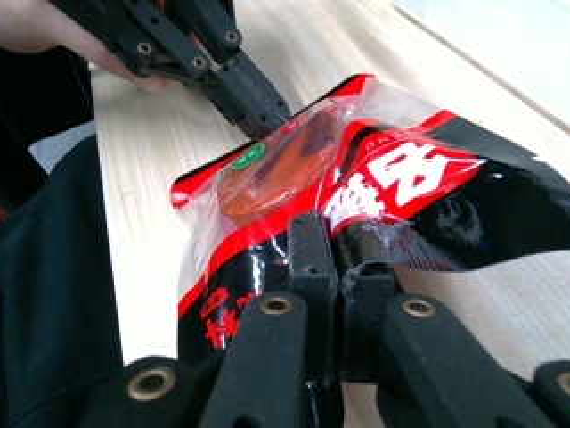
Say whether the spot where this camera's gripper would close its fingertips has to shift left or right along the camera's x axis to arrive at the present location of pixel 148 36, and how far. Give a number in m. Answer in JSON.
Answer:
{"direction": "left", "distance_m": 0.065}

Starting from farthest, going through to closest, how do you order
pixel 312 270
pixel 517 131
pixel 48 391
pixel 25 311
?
pixel 25 311 > pixel 48 391 > pixel 517 131 > pixel 312 270

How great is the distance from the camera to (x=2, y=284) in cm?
25.4

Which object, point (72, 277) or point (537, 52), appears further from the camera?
point (72, 277)

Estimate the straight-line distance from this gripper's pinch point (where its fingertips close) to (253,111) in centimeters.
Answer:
8.4

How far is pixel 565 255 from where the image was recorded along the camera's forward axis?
0.406 feet

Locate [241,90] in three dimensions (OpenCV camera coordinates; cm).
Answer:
(-1.9, -5.5, 17.2)

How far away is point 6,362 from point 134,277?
0.112 metres

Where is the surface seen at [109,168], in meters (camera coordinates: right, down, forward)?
(-0.106, -0.027, 0.233)

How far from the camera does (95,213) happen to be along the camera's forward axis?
268 mm

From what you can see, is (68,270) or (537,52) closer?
(537,52)

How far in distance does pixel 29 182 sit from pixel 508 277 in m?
0.433

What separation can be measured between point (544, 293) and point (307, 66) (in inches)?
6.34

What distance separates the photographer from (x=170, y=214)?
197 mm

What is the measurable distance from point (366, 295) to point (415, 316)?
0.036ft

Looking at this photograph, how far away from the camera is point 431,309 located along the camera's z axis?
0.224ft

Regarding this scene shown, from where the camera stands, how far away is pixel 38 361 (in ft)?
0.716

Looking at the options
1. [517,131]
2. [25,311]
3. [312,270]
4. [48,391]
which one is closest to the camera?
[312,270]

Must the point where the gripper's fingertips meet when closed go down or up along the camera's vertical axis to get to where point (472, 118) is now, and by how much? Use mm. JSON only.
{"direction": "up", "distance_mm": 47}

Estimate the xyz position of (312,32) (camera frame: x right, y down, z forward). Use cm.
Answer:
(1.7, -10.9, 23.3)

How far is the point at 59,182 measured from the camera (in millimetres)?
286

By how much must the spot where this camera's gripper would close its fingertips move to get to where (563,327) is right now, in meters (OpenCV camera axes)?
(0.074, 0.027, 0.002)

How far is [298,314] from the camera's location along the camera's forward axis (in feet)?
0.218

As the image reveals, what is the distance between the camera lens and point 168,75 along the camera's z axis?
0.553 ft

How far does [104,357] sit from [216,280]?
166 mm

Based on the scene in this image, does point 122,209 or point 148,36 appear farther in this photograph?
point 122,209

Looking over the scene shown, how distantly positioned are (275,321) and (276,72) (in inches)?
7.47
